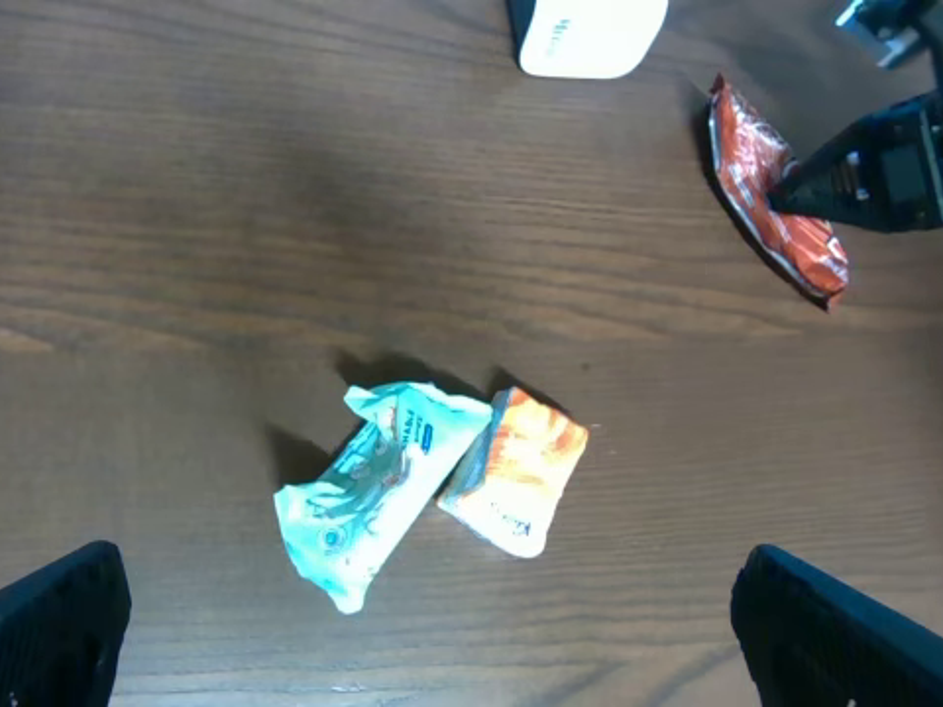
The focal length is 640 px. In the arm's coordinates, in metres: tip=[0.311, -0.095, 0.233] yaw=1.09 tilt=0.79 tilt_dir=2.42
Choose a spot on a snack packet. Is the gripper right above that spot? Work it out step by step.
Snack packet: at (346, 513)
Spot straight below the gripper: (318, 560)
Gap right in the picture ≈ 0.012 m
Gap up in the picture ≈ 0.021 m
Picture right, in the arm's axes = (cos(yaw), sin(yaw)) = (cos(1.09), sin(1.09)) = (0.462, 0.887)
Picture up, in the arm's axes = (-sin(yaw), cos(yaw)) = (-0.887, 0.462)
Move = gap right × picture right + gap up × picture up = 0.012 × (0.462, 0.887) + 0.021 × (-0.887, 0.462) = (-0.013, 0.020) m
Target = tip + move = (0.311, -0.095) + (-0.013, 0.020) = (0.298, -0.075) m
Distance to move = √((-0.013)² + 0.020²) = 0.024 m
Lined up (within 0.02 m)? 0.024 ≥ 0.02, so no
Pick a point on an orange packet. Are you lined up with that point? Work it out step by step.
Orange packet: at (751, 154)
Spot straight below the gripper: (318, 560)
Gap right in the picture ≈ 0.271 m
Gap up in the picture ≈ 0.260 m
Picture right, in the arm's axes = (cos(yaw), sin(yaw)) = (cos(1.09), sin(1.09)) = (0.462, 0.887)
Picture up, in the arm's axes = (-sin(yaw), cos(yaw)) = (-0.887, 0.462)
Move = gap right × picture right + gap up × picture up = 0.271 × (0.462, 0.887) + 0.260 × (-0.887, 0.462) = (-0.105, 0.360) m
Target = tip + move = (0.311, -0.095) + (-0.105, 0.360) = (0.206, 0.265) m
Distance to move = √((-0.105)² + 0.360²) = 0.375 m
Lined up (within 0.02 m)? 0.375 ≥ 0.02, so no
